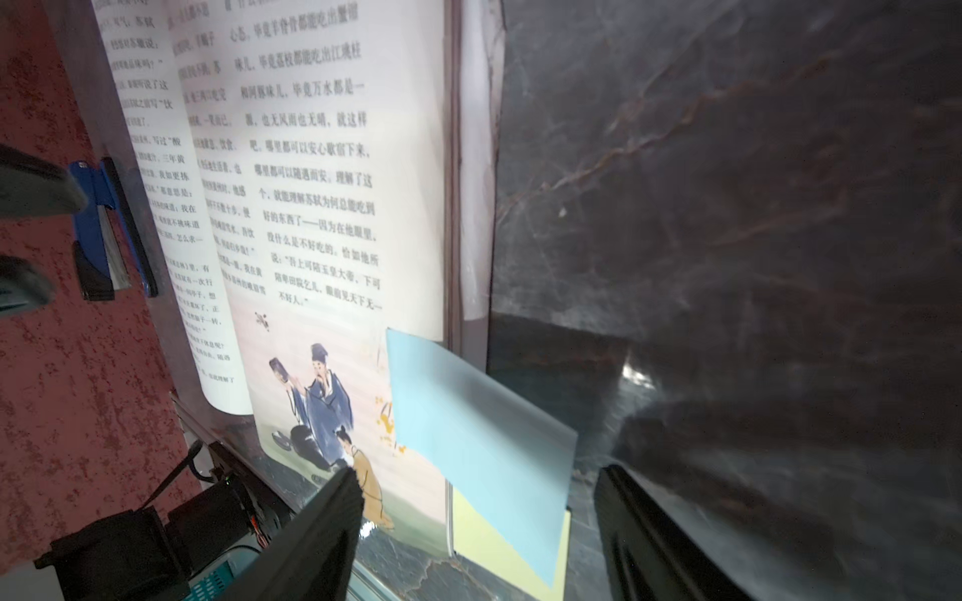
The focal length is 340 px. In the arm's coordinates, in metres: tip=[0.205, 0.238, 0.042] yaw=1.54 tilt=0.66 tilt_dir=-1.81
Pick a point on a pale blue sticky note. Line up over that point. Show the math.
Pale blue sticky note: pixel (468, 442)
Where the gripper would land: (535, 420)
Gap right in the picture ≈ -0.022 m
Gap up in the picture ≈ -0.013 m
Picture right, in the arm's axes = (cos(yaw), sin(yaw)) = (cos(1.54), sin(1.54)) = (0.031, 1.000)
Picture up, in the arm's axes = (-sin(yaw), cos(yaw)) = (-1.000, 0.031)
Move = gap right × picture right + gap up × picture up = -0.022 × (0.031, 1.000) + (-0.013) × (-1.000, 0.031) = (0.012, -0.022) m
Goal = tip + move = (0.205, 0.238) + (0.012, -0.022) = (0.217, 0.216) m
Length of the move = √(0.012² + (-0.022)²) = 0.025 m
Already lined up (within 0.02 m)? 0.025 ≥ 0.02, so no
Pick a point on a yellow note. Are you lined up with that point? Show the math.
Yellow note: pixel (499, 541)
Where the gripper would land: (535, 420)
Gap right in the picture ≈ -0.011 m
Gap up in the picture ≈ -0.061 m
Picture right, in the arm's axes = (cos(yaw), sin(yaw)) = (cos(1.54), sin(1.54)) = (0.031, 1.000)
Picture up, in the arm's axes = (-sin(yaw), cos(yaw)) = (-1.000, 0.031)
Move = gap right × picture right + gap up × picture up = -0.011 × (0.031, 1.000) + (-0.061) × (-1.000, 0.031) = (0.061, -0.013) m
Goal = tip + move = (0.205, 0.238) + (0.061, -0.013) = (0.266, 0.225) m
Length of the move = √(0.061² + (-0.013)²) = 0.062 m
Lined up (within 0.02 m)? 0.062 ≥ 0.02, so no
